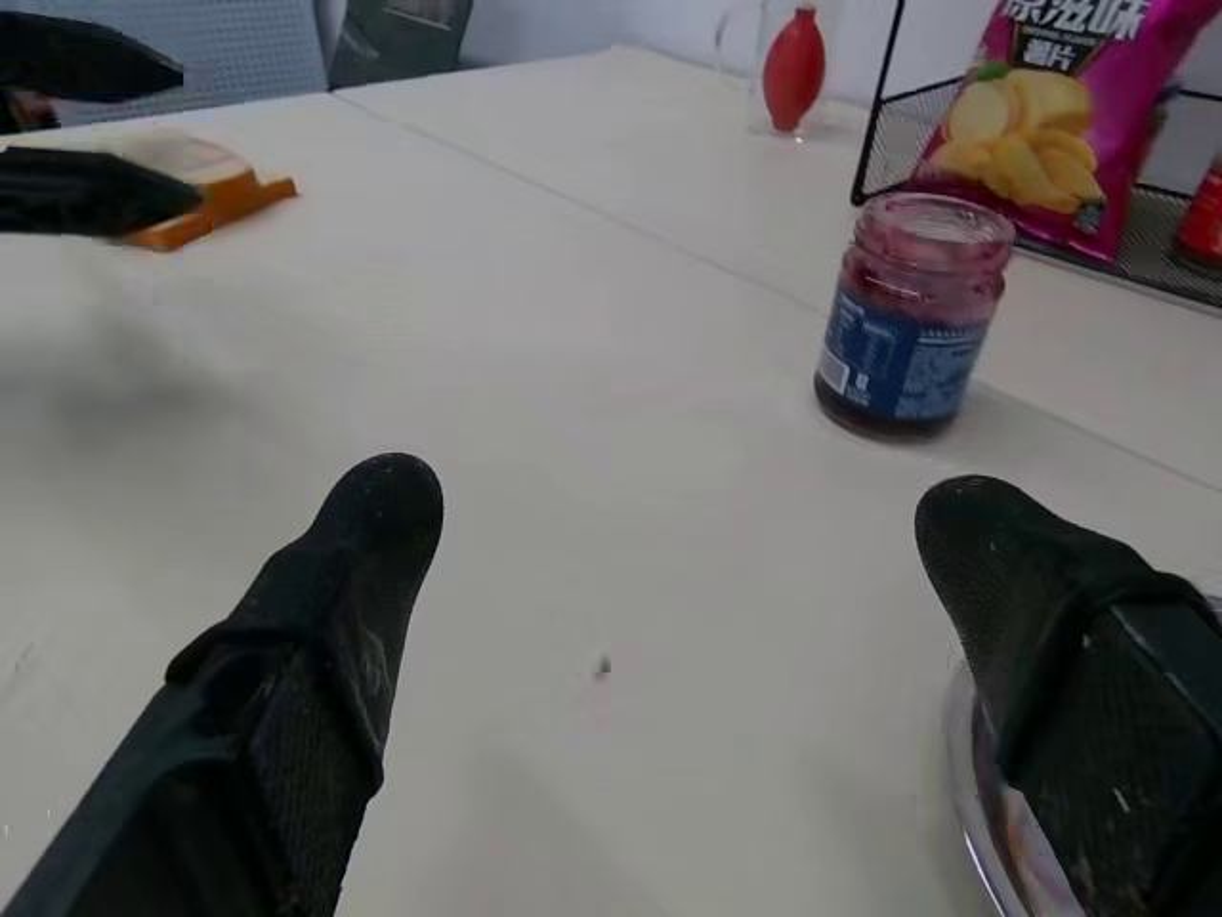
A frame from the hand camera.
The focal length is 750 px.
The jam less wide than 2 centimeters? No
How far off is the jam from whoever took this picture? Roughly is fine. About 26 centimeters
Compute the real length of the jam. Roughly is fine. About 9 centimeters
